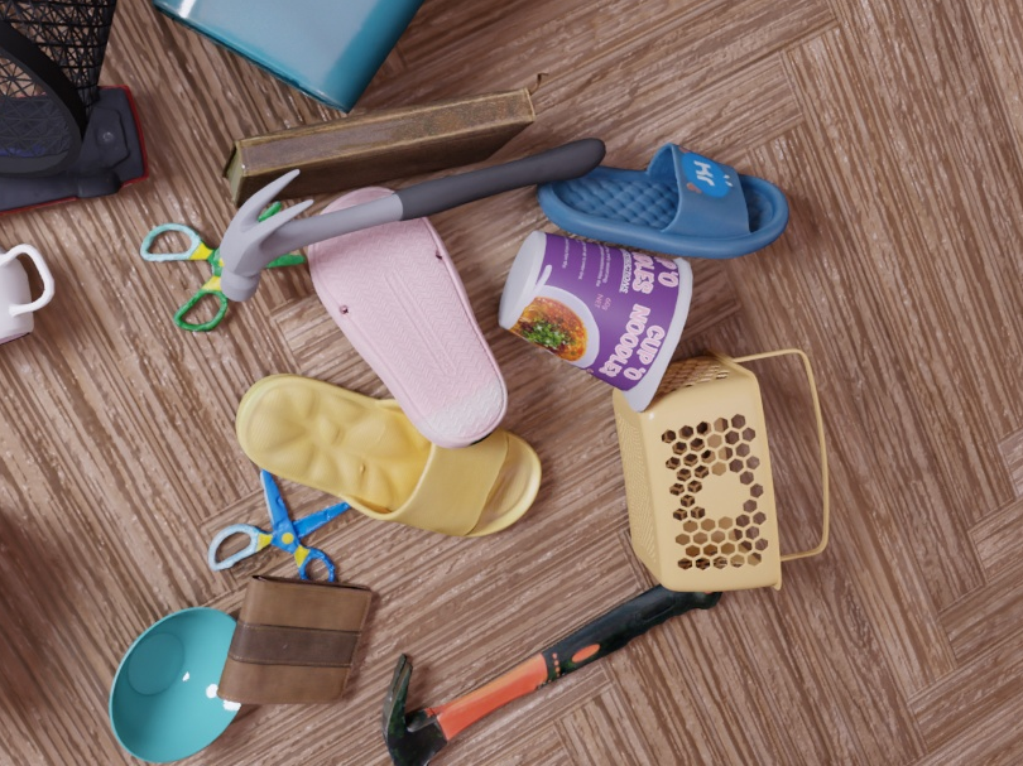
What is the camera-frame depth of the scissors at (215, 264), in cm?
88.8
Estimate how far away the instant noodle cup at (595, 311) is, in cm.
92.7
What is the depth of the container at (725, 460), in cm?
96.9
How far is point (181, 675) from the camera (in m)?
0.876
